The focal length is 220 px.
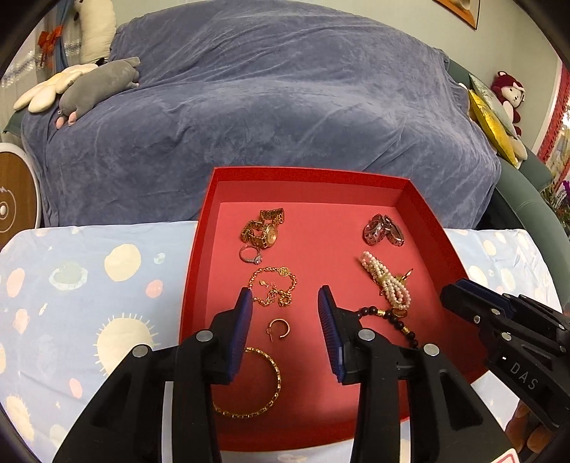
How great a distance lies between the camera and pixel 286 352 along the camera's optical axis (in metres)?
0.155

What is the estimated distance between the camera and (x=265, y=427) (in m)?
0.114

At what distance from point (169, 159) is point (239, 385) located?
25.83 inches

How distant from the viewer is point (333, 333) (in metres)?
0.083

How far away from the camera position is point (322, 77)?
0.735 meters

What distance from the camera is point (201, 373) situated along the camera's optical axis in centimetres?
5.8

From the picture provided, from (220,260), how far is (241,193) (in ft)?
0.279

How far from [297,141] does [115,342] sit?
615mm

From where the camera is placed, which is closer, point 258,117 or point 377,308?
point 377,308

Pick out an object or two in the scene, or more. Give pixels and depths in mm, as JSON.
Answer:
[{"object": "red tray", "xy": [420, 221], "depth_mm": 228}]

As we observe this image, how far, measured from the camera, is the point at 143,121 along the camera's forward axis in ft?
1.628

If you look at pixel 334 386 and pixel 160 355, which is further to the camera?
pixel 334 386

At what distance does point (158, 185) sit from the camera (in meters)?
0.627

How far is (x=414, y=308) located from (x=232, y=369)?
7.51 inches

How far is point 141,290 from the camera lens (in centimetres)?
17.0

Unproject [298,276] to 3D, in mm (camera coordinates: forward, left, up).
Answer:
(202, -11, -34)

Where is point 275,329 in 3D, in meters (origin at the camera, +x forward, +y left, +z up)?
(0.167, 0.008, -0.072)

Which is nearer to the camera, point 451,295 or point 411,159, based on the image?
point 451,295
